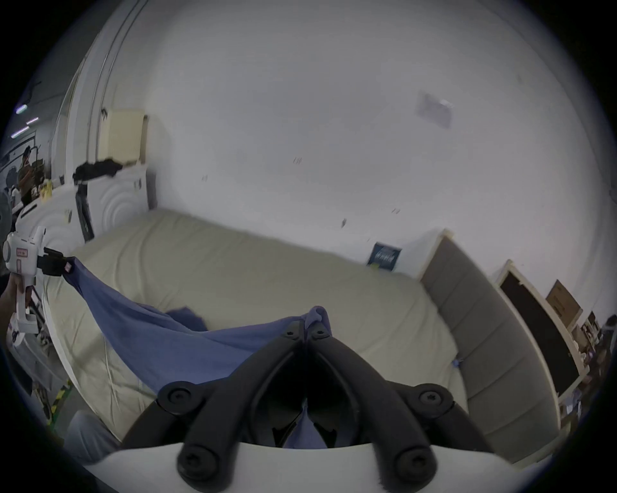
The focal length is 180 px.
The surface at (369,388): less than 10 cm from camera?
Yes.
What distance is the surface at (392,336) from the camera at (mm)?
About 574 mm.
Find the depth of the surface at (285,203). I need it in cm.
About 107.2 cm.
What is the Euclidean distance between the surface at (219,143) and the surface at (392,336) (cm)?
About 140.2 cm.
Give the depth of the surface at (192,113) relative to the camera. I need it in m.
About 0.901 m.
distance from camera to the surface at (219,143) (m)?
About 0.981 m.
